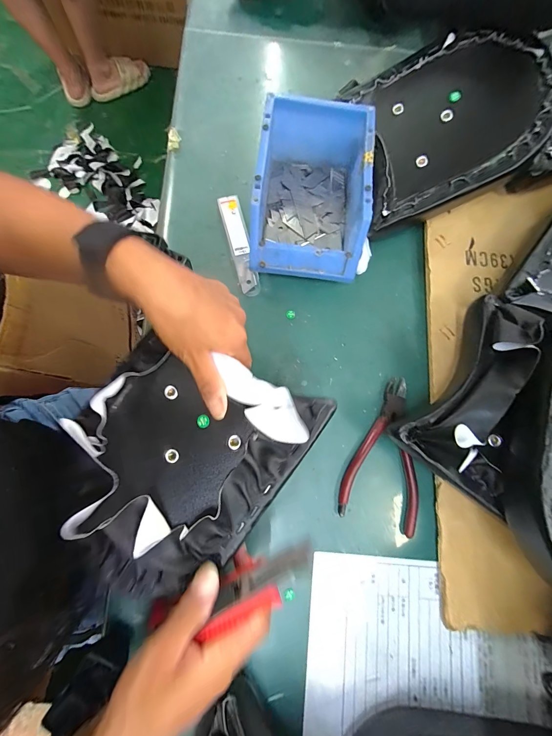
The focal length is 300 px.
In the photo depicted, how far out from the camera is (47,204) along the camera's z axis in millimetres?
216

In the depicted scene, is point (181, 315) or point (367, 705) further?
point (367, 705)

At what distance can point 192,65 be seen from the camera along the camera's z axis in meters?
0.405

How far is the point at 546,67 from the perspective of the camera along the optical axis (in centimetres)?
29.9

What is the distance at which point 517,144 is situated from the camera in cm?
30.5

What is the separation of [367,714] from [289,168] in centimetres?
58.1

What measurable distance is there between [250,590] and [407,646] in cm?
20.0

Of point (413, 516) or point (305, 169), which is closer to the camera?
point (413, 516)

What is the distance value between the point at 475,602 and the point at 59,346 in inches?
30.74

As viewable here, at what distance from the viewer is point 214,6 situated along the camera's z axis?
1.410 ft

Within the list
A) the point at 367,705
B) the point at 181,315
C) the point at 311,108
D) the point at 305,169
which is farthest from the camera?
the point at 305,169

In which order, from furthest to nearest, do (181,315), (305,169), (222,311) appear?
(305,169), (222,311), (181,315)

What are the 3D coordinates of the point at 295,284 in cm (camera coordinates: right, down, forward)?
(2.3, -9.8, 35.2)

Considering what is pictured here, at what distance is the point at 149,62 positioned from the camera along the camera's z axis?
1.258m

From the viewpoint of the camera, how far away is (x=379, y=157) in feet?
1.097

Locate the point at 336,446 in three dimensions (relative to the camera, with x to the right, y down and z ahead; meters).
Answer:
(0.065, 0.084, 0.320)

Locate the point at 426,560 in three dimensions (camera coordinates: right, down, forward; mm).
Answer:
(152, 194, 302)

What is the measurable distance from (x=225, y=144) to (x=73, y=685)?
1.865 feet

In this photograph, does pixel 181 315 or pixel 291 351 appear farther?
pixel 291 351

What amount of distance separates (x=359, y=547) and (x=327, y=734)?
0.156m

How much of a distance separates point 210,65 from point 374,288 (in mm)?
380

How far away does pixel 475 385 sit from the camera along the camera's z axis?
0.273 metres

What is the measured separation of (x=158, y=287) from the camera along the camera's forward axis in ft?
0.693
